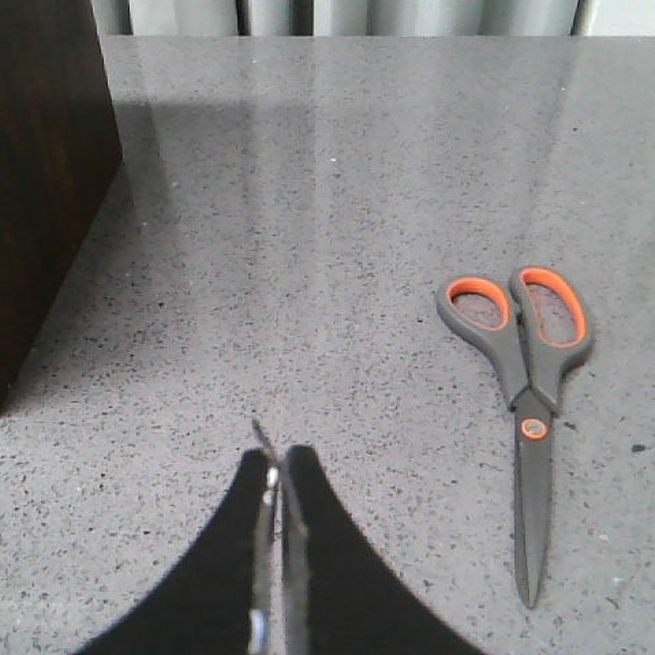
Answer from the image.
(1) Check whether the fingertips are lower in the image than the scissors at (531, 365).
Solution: Yes
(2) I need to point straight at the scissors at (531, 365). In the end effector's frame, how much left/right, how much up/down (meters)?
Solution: Right by 0.125 metres, down by 0.069 metres
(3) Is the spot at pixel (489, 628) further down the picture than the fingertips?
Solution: Yes
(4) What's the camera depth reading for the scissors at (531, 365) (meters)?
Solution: 0.331 metres
